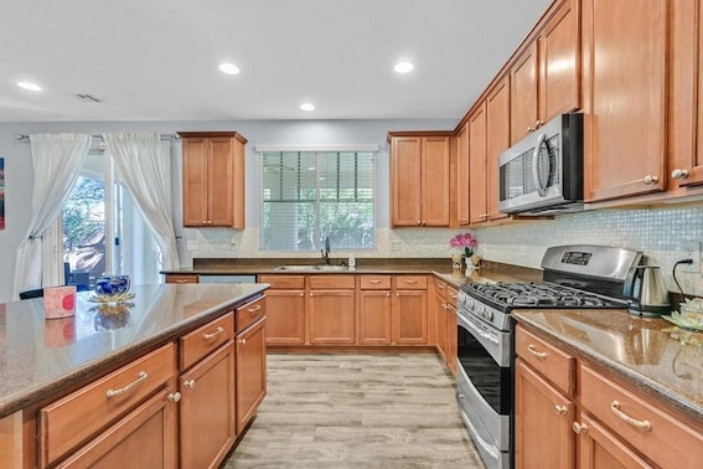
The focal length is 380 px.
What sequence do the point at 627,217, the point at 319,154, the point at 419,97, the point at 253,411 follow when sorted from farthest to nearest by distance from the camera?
the point at 319,154, the point at 419,97, the point at 253,411, the point at 627,217

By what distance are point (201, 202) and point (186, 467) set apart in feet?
11.1

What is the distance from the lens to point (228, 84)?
12.0ft

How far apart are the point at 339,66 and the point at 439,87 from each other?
1060 millimetres

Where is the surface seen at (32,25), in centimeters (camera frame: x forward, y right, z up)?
(271, -220, 144)

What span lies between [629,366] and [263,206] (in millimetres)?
4332

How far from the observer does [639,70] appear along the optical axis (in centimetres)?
138

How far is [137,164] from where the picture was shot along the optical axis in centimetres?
479

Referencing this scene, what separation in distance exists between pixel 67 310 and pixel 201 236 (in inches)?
129

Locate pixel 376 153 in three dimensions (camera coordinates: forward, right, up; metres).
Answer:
(4.74, 0.32, 1.01)

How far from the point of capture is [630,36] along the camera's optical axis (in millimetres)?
1429

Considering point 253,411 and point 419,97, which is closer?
point 253,411

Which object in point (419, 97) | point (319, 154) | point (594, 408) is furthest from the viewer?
point (319, 154)

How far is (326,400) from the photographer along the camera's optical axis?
2.91 meters

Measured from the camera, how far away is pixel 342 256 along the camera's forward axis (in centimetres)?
473

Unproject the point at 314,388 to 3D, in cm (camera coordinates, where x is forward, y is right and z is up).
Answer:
(313, -31, -128)

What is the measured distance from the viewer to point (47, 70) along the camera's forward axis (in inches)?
134

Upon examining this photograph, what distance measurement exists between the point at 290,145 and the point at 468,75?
7.52ft

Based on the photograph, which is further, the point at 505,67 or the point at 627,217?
the point at 505,67

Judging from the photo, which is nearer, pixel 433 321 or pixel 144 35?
pixel 144 35

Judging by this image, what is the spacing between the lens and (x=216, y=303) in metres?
1.95

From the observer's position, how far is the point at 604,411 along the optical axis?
3.58 ft

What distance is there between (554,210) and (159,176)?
444cm
